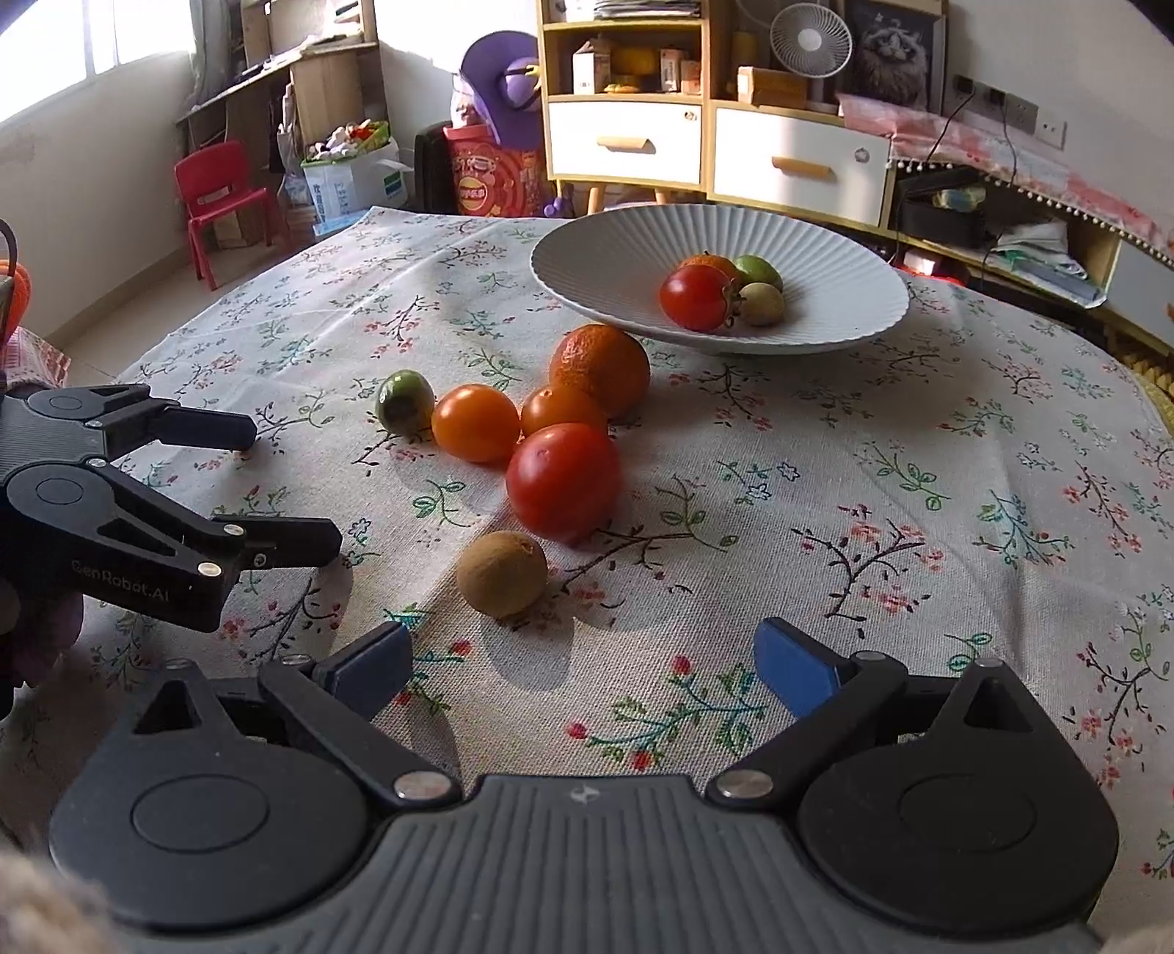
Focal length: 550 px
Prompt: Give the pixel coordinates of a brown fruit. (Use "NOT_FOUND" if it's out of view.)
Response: (502, 563)

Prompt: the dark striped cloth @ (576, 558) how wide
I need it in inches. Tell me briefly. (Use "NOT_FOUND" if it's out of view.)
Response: NOT_FOUND

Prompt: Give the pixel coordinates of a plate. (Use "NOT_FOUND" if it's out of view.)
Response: (587, 256)

